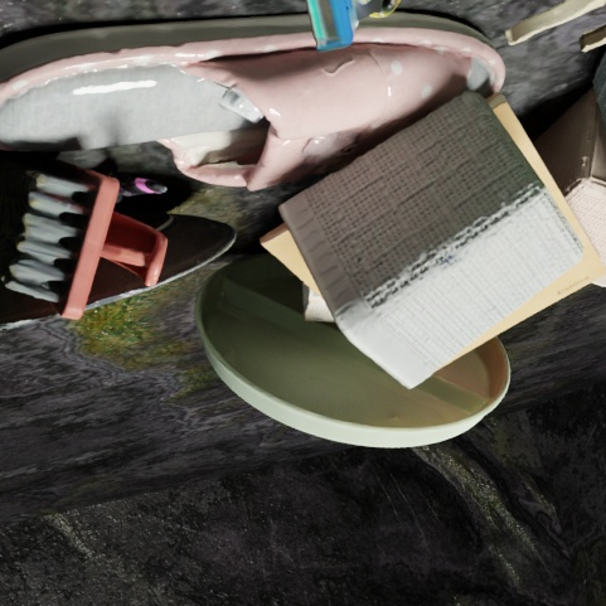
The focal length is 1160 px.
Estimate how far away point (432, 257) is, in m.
0.53
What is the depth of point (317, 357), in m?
0.82
